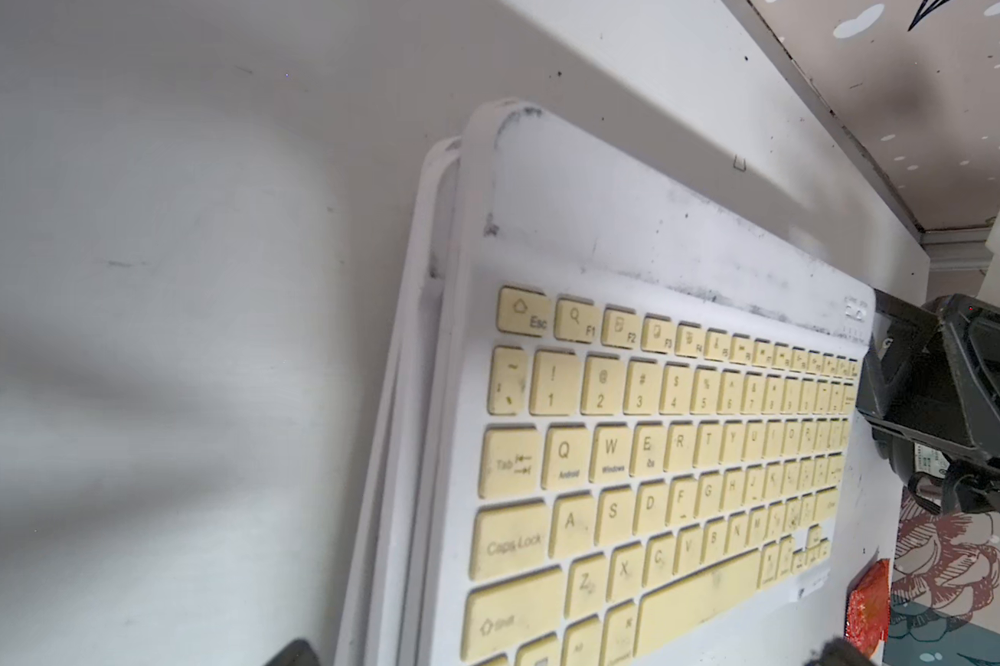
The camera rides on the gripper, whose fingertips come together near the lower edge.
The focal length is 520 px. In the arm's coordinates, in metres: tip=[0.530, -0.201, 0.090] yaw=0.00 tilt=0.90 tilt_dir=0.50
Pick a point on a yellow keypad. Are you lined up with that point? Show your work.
Yellow keypad: at (627, 478)
Spot straight below the gripper: (478, 610)
Offset right in the image ≈ 0.051 m
Offset up in the image ≈ 0.017 m
Image right, in the arm's axes = (cos(yaw), sin(yaw)) = (cos(0.00), sin(0.00)) = (1.000, 0.000)
Image up, in the arm's axes = (-sin(yaw), cos(yaw)) = (0.000, 1.000)
Move = offset right * image right + offset up * image up = 0.051 * (1.000, 0.000) + 0.017 * (0.000, 1.000) = (0.051, 0.017) m
New position = tip + move = (0.530, -0.201) + (0.051, 0.017) = (0.581, -0.184) m
Distance to move = sqrt(0.051^2 + 0.017^2) = 0.054 m
Lined up (within 0.02 m)? 0.054 >= 0.02, so no
